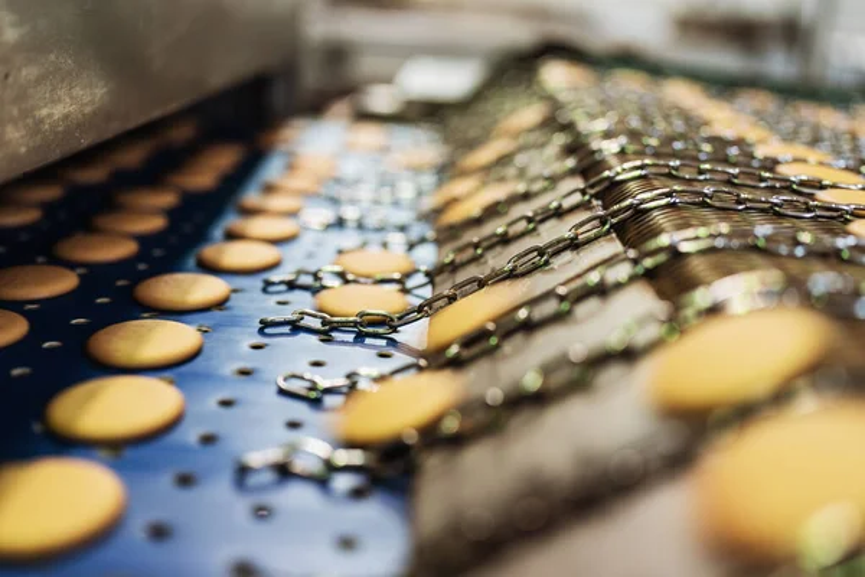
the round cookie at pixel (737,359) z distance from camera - 14 in
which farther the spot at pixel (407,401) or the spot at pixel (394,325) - the spot at pixel (394,325)
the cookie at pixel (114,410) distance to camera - 16 in
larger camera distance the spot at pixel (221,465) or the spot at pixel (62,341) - the spot at pixel (62,341)
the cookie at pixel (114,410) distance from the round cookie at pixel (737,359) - 8 in
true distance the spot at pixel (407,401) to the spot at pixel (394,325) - 4 in
